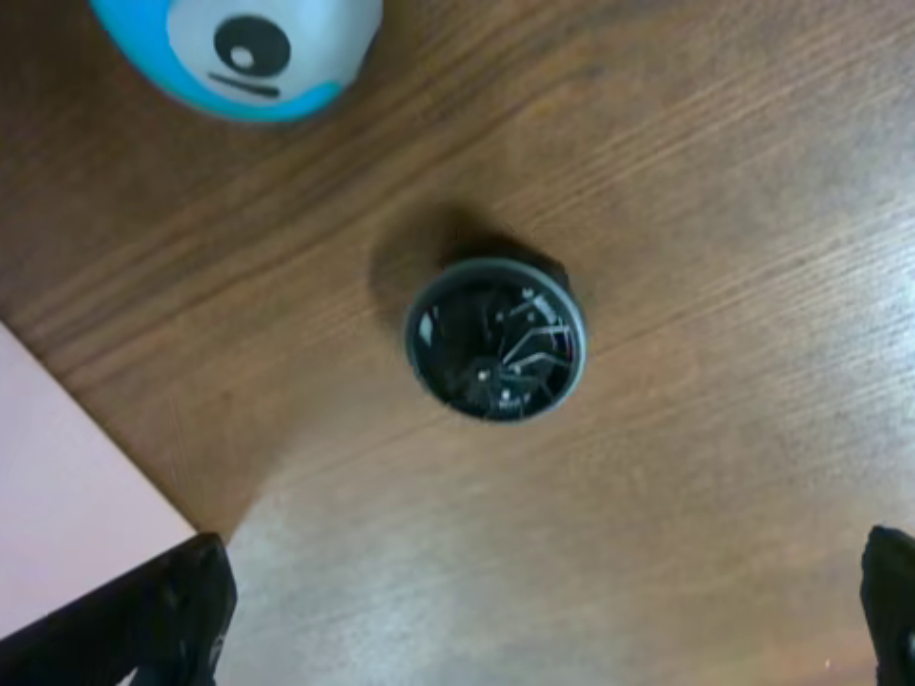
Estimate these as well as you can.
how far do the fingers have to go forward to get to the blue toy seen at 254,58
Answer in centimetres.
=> 6.2 cm.
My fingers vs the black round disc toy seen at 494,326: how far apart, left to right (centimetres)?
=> 1.0 cm left.
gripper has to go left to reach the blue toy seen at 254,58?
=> Yes.
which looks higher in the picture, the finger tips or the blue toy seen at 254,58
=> The blue toy seen at 254,58.
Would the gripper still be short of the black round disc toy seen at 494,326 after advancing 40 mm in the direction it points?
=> Yes.
